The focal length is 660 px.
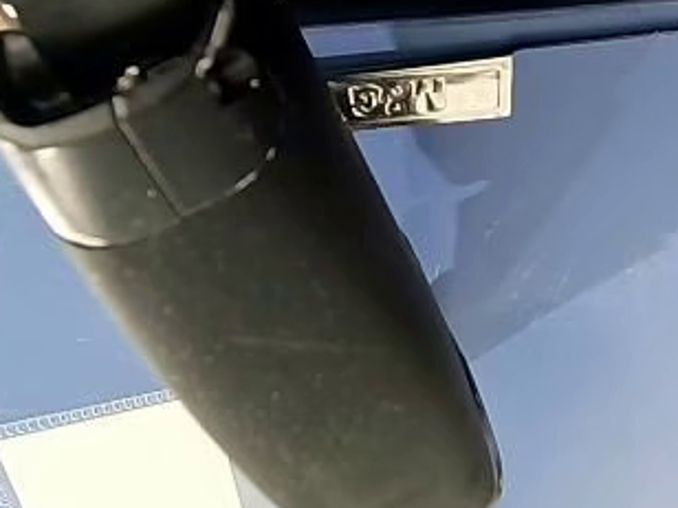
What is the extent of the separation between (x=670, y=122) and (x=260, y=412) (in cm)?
7.7

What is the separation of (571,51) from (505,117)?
0.014m

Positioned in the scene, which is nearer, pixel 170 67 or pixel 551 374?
pixel 170 67

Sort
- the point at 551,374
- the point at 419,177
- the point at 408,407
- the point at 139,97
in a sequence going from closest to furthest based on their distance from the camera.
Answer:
the point at 139,97 → the point at 408,407 → the point at 419,177 → the point at 551,374

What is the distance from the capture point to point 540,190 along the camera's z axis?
10.9 cm

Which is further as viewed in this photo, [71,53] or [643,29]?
[643,29]

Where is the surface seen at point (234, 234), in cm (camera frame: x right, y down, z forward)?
(-0.9, -0.2, 5.8)

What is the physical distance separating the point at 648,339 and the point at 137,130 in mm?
114

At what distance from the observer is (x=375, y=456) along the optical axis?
0.243ft

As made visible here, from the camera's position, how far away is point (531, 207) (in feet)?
0.363

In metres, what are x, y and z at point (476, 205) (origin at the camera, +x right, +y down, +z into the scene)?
(0.023, -0.008, 0.110)

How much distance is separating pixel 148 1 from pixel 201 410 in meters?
0.040

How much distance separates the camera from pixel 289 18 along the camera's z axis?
0.058 m

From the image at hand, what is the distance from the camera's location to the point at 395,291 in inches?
2.68

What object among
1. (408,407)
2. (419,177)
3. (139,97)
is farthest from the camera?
(419,177)

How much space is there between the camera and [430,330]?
0.072 m

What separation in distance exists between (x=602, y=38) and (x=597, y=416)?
85mm

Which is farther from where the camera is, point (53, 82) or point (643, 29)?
point (643, 29)

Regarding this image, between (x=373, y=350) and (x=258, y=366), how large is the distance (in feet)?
0.037

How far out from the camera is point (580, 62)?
0.314 feet

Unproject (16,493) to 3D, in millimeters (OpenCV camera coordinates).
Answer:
(-63, 46, 141)

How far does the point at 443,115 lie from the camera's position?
9.8cm

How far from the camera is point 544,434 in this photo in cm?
14.7
